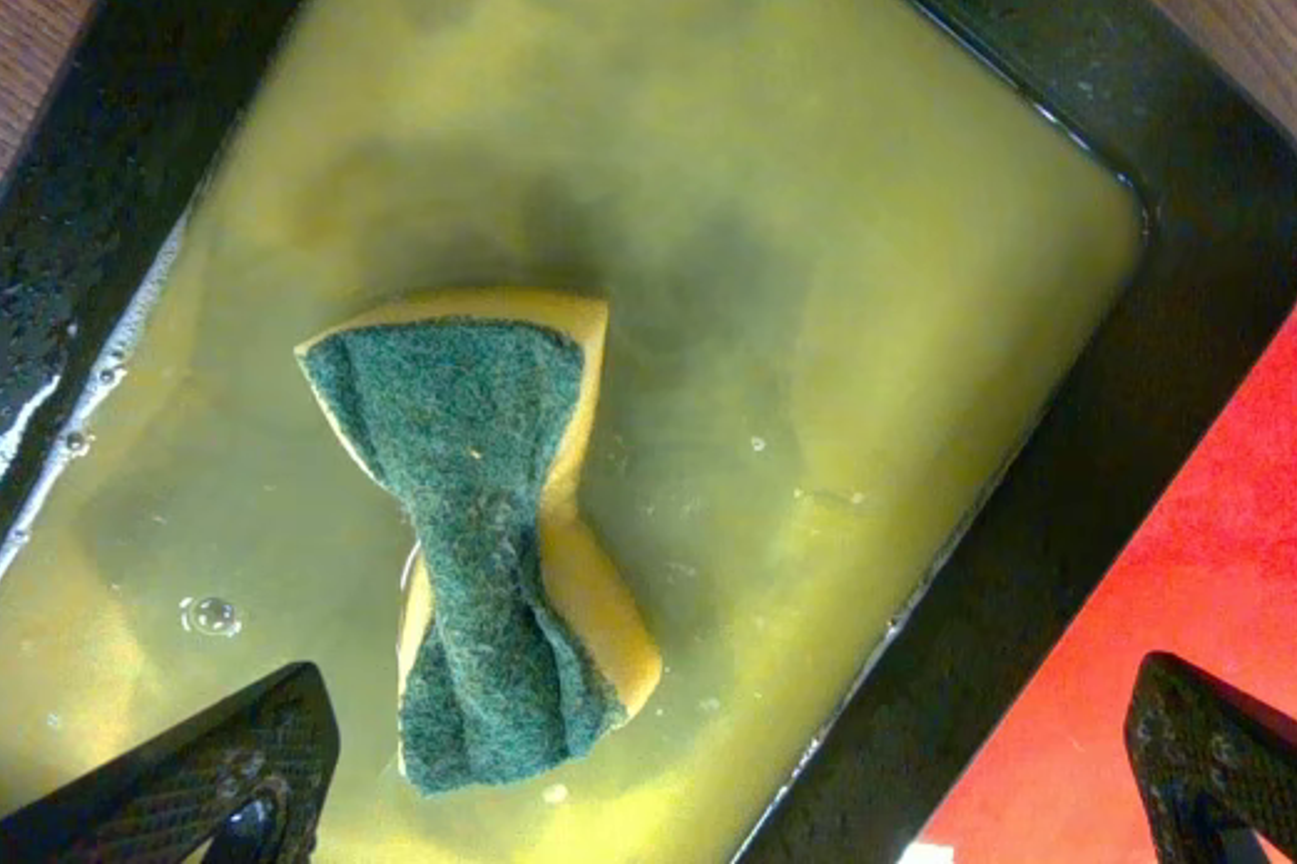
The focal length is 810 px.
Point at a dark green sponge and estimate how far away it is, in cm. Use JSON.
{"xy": [449, 392], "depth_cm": 13.9}
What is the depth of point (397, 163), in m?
0.156
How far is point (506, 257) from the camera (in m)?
0.164
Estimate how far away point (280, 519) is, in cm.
16.7
